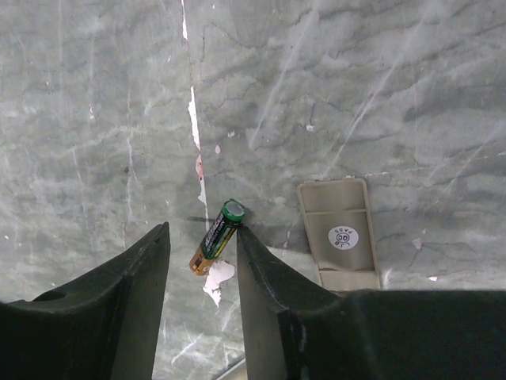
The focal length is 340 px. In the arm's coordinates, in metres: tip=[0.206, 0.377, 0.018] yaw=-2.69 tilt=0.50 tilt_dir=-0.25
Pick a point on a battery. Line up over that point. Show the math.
Battery: at (226, 224)
Spot straight below the gripper: (207, 224)
Gap right in the image ≈ 0.010 m
Gap up in the image ≈ 0.005 m
Image right, in the arm's axes = (cos(yaw), sin(yaw)) = (cos(-2.69), sin(-2.69)) = (-0.900, -0.436)
Image up, in the arm's axes = (-sin(yaw), cos(yaw)) = (0.436, -0.900)
Move = gap right × image right + gap up × image up = 0.010 × (-0.900, -0.436) + 0.005 × (0.436, -0.900) = (-0.007, -0.009) m
New position = tip + move = (0.206, 0.377) + (-0.007, -0.009) = (0.199, 0.368) m
Length of the move = √((-0.007)² + (-0.009)²) = 0.011 m
Lined up to begin with (within 0.02 m)? 0.011 < 0.02, so yes
